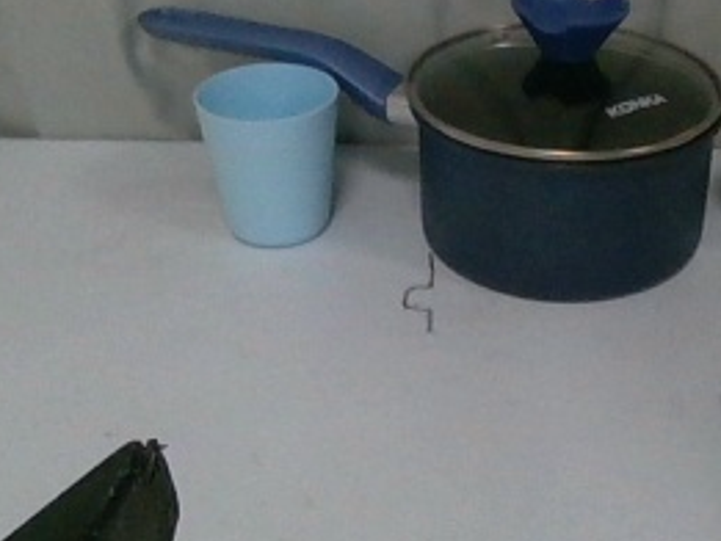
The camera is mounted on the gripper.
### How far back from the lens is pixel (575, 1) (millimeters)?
545mm

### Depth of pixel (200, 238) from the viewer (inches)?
25in

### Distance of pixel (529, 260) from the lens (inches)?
22in

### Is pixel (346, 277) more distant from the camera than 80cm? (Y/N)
N

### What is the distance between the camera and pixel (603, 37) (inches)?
21in

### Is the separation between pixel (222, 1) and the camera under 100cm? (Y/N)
Y

